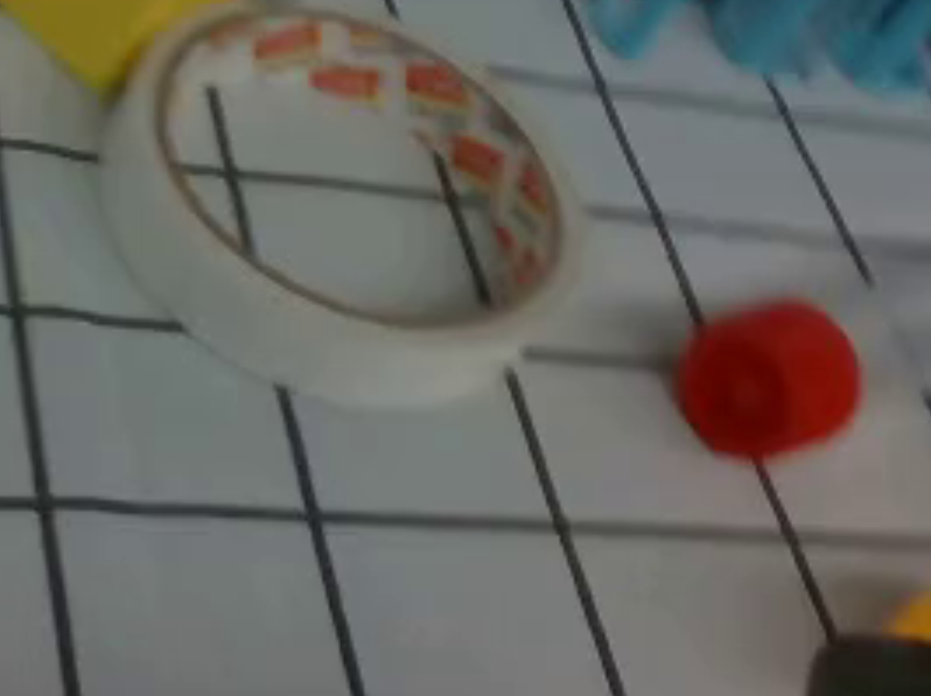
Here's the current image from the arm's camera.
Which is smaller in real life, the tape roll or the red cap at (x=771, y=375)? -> The red cap
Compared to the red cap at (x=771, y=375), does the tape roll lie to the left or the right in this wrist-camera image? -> Left
